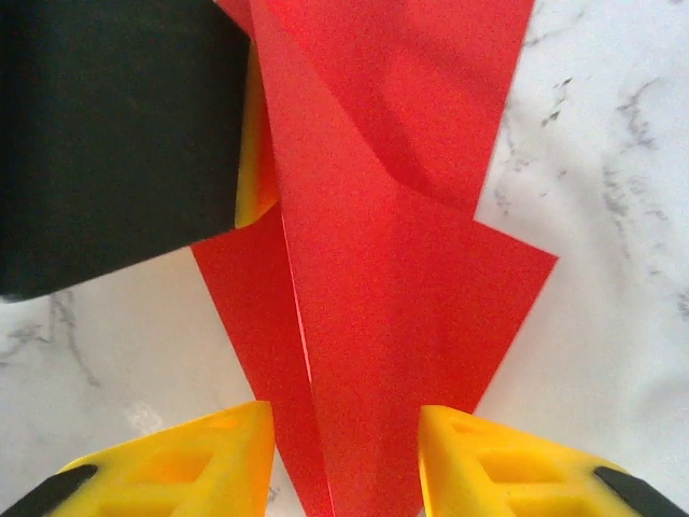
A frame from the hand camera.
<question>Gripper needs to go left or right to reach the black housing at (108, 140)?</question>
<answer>left</answer>
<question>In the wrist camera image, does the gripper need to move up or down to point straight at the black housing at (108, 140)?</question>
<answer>up</answer>
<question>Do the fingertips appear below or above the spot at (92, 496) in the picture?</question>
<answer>above</answer>
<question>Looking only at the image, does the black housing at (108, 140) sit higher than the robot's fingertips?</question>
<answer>yes</answer>
